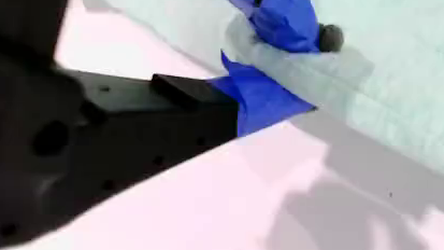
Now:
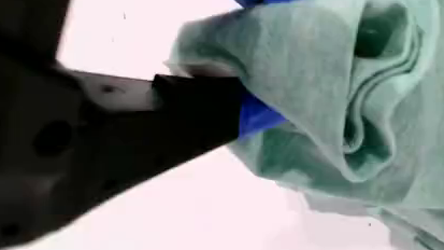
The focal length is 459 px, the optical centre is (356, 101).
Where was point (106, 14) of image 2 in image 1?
out of view
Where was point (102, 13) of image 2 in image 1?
out of view
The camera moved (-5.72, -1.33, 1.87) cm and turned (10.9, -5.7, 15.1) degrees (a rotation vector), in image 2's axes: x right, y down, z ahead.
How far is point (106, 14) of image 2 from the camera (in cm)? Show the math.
In image 1: out of view, so can't triangulate
Depth by eye ~ 50.5 cm
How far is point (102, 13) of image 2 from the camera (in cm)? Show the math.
In image 1: out of view, so can't triangulate
Depth by eye ~ 51.3 cm
